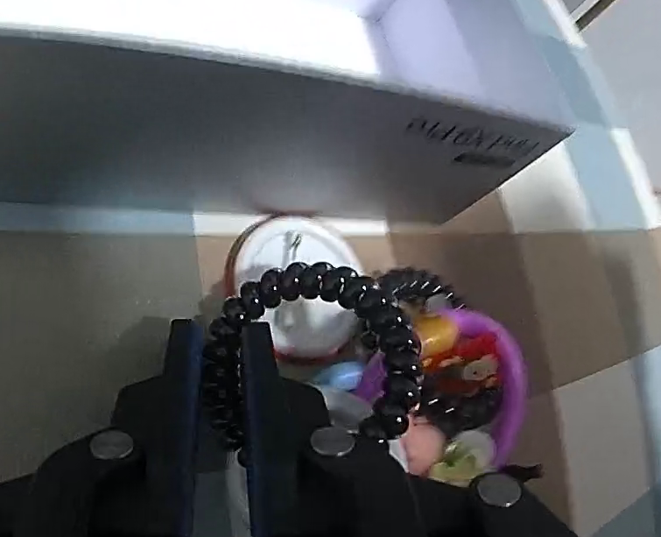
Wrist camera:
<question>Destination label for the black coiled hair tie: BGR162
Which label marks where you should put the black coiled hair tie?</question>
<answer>BGR162</answer>
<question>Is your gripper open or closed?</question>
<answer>It is partly closed, with a narrow gap between the jaws around part of the black coil.</answer>
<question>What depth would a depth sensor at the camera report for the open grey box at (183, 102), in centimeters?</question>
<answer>9.4 cm</answer>
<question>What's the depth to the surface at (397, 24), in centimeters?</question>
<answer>20.0 cm</answer>
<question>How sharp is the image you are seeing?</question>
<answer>Somewhat soft and grainy</answer>
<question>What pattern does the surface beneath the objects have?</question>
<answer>Large checks or blocks of colour</answer>
